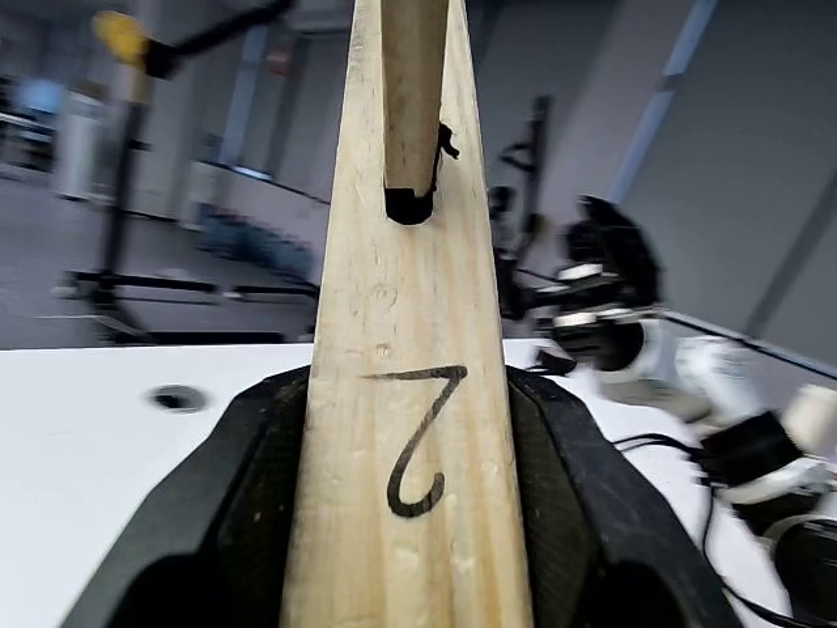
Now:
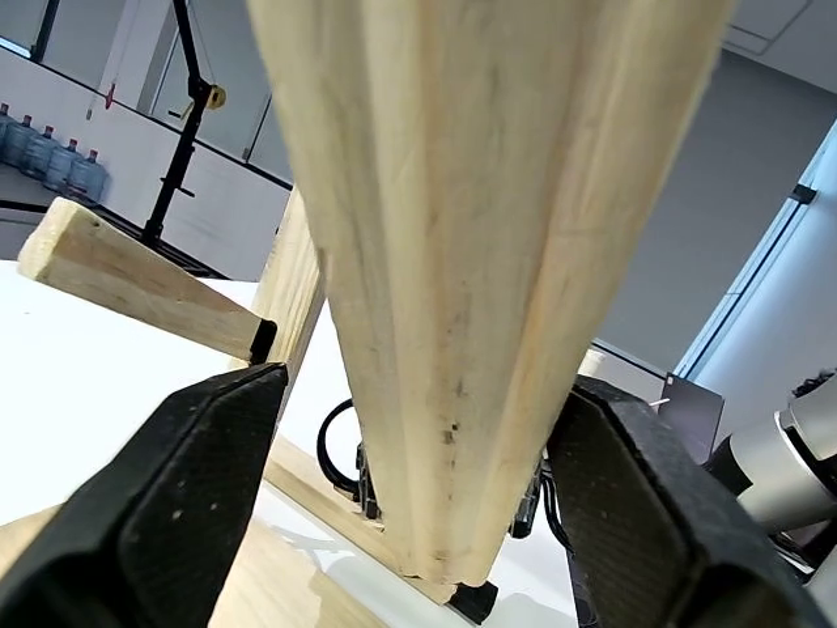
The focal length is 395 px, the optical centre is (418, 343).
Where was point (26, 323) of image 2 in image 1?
hidden
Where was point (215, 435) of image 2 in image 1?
on the gripper
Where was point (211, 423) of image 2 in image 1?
on the gripper
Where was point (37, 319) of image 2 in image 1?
hidden
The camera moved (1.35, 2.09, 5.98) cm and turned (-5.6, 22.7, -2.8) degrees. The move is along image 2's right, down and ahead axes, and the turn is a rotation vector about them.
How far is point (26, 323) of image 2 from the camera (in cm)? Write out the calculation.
In image 1: hidden, so can't triangulate
Depth ≈ 35.8 cm
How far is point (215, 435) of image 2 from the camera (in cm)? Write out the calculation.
In image 1: it moves with the camera, so can't triangulate
Depth ≈ 6.7 cm
